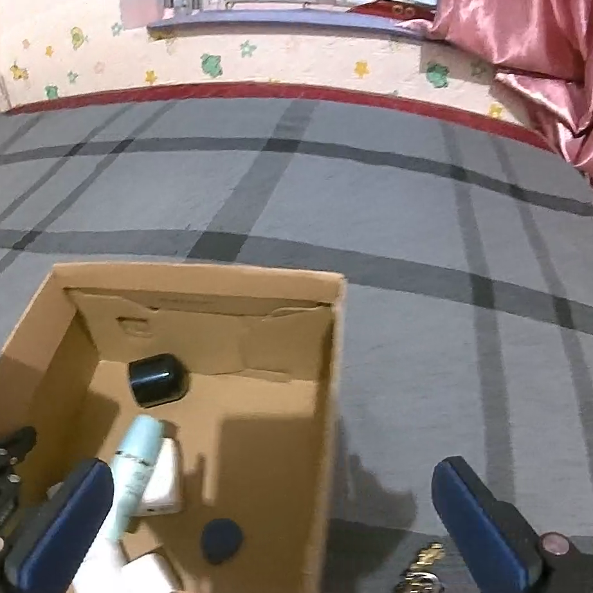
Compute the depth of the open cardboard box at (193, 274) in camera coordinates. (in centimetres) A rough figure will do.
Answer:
The depth is 25 cm.
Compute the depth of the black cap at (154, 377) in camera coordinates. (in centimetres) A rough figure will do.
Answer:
The depth is 29 cm.
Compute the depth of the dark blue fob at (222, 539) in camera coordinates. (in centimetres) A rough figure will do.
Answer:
The depth is 24 cm.
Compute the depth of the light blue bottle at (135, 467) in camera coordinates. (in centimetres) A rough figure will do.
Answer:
The depth is 23 cm.
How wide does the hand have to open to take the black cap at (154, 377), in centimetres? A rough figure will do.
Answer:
About 5 cm.
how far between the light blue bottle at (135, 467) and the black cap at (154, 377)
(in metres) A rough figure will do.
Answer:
It comes to 0.08 m.
